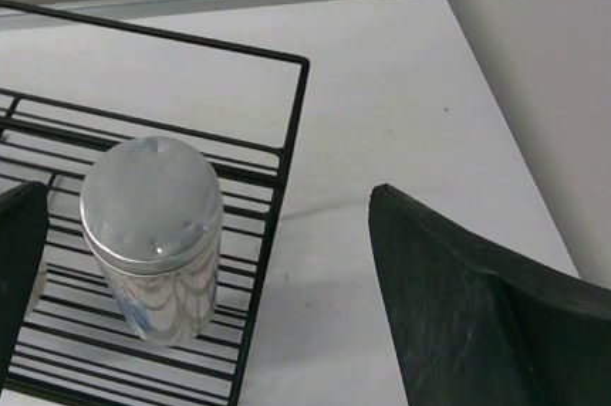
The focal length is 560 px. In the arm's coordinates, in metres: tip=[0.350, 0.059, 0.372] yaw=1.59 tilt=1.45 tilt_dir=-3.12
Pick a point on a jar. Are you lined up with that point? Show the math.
Jar: at (149, 200)
Going straight down, the gripper lands at: (223, 389)
Gap right in the image ≈ -0.025 m
Gap up in the image ≈ 0.030 m
Image right, in the arm's axes = (cos(yaw), sin(yaw)) = (cos(1.59), sin(1.59)) = (-0.019, 1.000)
Image up, in the arm's axes = (-sin(yaw), cos(yaw)) = (-1.000, -0.019)
Move = gap right · image right + gap up · image up = -0.025 · (-0.019, 1.000) + 0.030 · (-1.000, -0.019) = (-0.030, -0.026) m
Target = tip + move = (0.350, 0.059) + (-0.030, -0.026) = (0.320, 0.033) m
Distance to move = √((-0.030)² + (-0.026)²) = 0.040 m
Lined up (within 0.02 m)? 0.040 ≥ 0.02, so no
